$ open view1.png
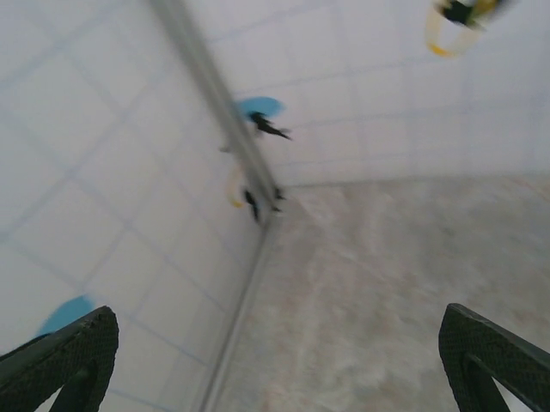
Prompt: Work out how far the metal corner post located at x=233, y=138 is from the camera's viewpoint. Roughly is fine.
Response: Approximately 0.56 m.

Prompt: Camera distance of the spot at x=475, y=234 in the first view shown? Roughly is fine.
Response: Approximately 0.43 m.

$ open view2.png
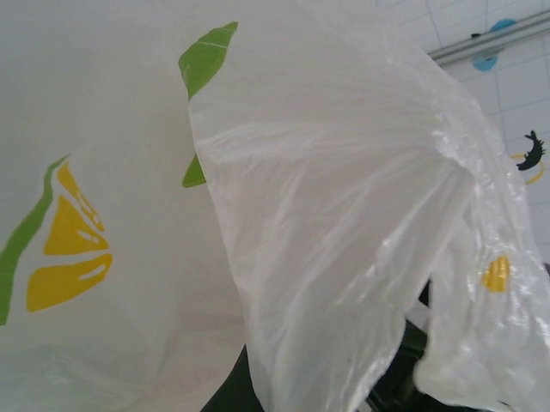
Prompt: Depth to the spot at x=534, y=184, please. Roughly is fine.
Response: Approximately 0.69 m.

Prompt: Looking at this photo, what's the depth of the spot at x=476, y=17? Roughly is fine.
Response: Approximately 0.66 m.

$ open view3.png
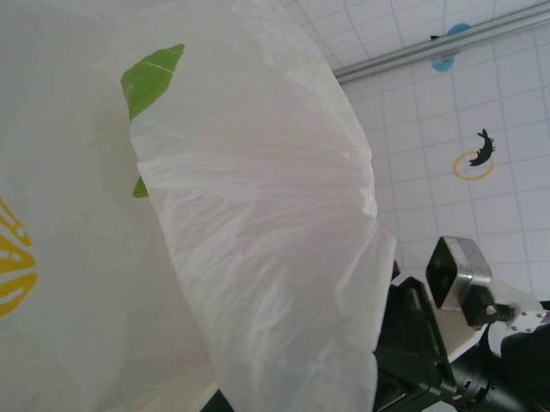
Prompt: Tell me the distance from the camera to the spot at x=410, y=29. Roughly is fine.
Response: Approximately 0.73 m.

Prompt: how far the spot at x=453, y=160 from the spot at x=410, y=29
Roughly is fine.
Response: Approximately 0.31 m.

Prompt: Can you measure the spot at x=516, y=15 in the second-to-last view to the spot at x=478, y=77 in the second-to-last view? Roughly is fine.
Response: Approximately 0.13 m.

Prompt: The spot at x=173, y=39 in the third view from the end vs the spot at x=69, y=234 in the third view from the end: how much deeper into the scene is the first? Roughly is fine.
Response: Approximately 0.12 m.

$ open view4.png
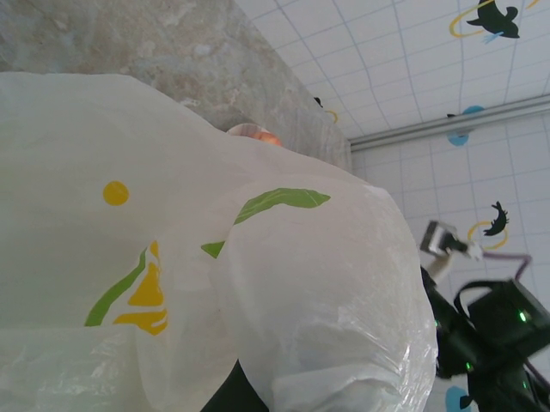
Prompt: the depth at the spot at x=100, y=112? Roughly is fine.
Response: Approximately 0.25 m.

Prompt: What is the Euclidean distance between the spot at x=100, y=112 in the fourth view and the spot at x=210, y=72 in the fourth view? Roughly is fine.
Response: Approximately 0.18 m.

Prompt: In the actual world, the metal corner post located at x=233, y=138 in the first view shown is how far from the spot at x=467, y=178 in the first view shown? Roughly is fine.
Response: Approximately 0.37 m.

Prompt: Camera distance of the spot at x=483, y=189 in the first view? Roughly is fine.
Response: Approximately 0.47 m.

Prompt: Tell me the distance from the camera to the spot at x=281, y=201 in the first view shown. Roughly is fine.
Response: Approximately 0.63 m.

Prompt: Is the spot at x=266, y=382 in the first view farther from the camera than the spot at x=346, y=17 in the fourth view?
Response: No.

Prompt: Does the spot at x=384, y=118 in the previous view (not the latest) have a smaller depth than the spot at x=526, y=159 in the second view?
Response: No.

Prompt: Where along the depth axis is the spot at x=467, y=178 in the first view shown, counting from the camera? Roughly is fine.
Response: Approximately 0.49 m.

